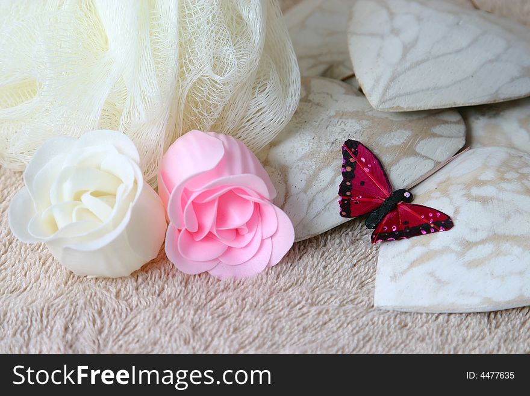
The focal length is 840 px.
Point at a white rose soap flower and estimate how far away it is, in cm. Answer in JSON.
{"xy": [90, 205], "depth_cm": 24.8}
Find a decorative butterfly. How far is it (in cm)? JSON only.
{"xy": [382, 199], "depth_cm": 27.5}
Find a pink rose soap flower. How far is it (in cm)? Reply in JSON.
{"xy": [220, 208], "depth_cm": 26.2}
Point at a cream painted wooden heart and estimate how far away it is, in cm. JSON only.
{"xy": [324, 140], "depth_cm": 28.7}
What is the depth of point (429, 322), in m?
0.253
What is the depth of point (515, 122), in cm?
30.5
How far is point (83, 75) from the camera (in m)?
0.262
